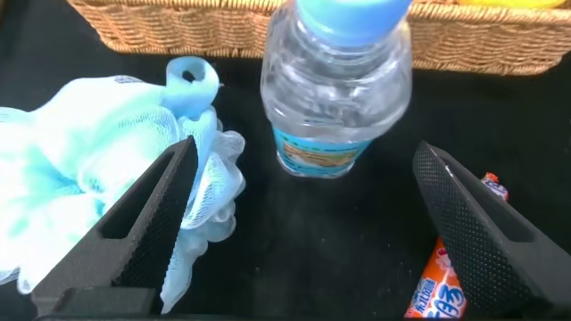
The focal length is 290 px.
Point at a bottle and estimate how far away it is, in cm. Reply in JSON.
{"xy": [339, 89], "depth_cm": 10.3}
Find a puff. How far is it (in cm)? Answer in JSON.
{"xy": [89, 152], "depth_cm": 13.8}
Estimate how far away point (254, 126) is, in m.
0.235
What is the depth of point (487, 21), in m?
0.185
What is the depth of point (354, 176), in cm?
22.5
